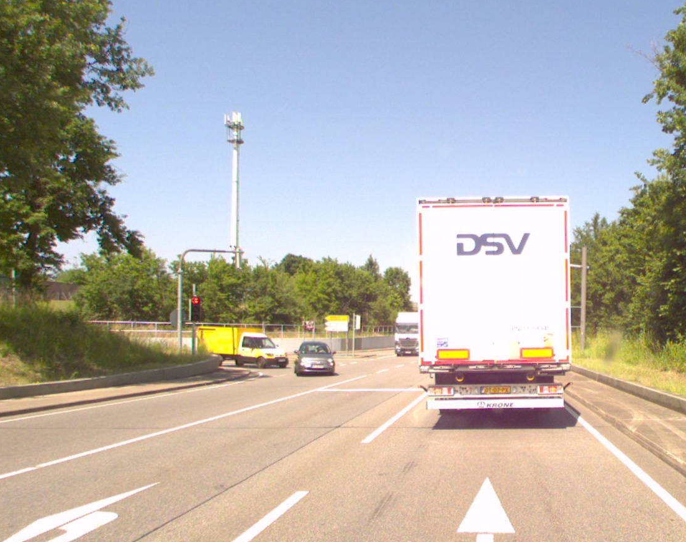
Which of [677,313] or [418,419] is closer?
[418,419]

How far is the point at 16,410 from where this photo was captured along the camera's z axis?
14.5 metres

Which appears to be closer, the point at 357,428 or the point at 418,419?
the point at 357,428

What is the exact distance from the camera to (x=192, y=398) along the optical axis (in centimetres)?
1822

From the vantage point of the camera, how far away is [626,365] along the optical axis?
20939 millimetres

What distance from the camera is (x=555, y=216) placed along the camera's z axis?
9771 mm

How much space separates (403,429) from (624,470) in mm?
4579

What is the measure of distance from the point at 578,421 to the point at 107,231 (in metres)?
26.2

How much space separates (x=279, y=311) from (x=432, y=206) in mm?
55222

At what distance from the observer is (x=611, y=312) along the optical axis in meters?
31.3

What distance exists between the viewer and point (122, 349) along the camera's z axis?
25.9m

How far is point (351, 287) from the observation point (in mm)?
80255

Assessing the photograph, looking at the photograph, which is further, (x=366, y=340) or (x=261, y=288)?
(x=366, y=340)

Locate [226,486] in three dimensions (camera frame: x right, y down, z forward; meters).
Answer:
(-1.19, 2.29, 6.73)

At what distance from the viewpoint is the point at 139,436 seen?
35.4 ft

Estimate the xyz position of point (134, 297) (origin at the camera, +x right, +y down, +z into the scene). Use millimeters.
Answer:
(-17899, 2747, 61134)

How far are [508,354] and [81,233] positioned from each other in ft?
89.8

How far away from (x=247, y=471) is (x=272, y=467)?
0.29 meters

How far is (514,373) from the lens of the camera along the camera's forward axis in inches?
452

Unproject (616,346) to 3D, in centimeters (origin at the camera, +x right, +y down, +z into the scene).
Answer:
(1204, 320, 2451)

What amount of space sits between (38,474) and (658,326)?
64.6 ft

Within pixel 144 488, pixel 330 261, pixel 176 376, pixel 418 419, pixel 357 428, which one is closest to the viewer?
pixel 144 488

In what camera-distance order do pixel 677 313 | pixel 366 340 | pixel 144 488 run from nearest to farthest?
pixel 144 488
pixel 677 313
pixel 366 340
